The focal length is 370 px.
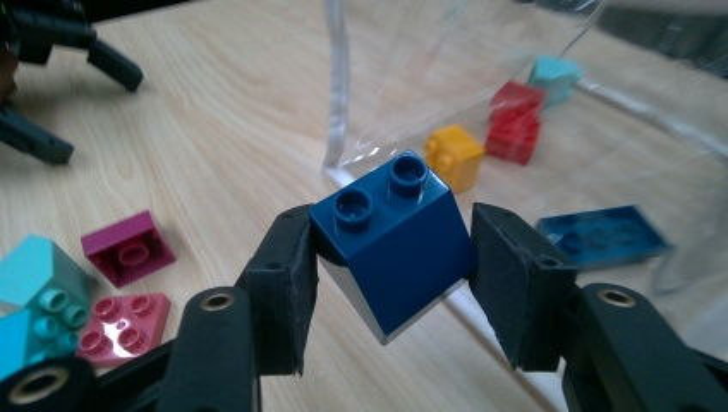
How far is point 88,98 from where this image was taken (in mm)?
312

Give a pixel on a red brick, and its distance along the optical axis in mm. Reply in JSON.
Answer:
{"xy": [515, 121], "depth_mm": 266}

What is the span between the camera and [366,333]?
0.181 metres

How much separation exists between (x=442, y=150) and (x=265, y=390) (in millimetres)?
160

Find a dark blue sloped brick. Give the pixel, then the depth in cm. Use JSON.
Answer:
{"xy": [390, 236], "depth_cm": 8.4}

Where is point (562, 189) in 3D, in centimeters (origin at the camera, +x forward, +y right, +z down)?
(24.6, 13.2, -1.1)

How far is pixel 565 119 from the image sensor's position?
0.298 meters

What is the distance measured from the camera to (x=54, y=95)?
315mm

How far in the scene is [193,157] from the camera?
265 millimetres

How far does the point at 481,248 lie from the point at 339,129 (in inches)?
5.97

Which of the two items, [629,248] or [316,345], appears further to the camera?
[629,248]

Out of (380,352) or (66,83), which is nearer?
(380,352)

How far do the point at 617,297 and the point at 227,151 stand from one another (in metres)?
0.254

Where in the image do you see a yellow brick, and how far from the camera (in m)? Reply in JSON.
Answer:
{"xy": [454, 155], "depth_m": 0.221}

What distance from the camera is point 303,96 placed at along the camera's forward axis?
0.317 metres

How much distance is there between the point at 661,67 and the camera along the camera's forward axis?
1.154 feet

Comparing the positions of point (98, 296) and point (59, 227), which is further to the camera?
point (59, 227)

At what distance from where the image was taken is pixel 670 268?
0.207 m

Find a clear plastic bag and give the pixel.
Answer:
(481,84)

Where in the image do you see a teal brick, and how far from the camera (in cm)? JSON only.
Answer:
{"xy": [555, 76], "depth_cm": 28.2}

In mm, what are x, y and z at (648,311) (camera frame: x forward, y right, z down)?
(62, 48, 18)

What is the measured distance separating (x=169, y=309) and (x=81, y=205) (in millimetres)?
106
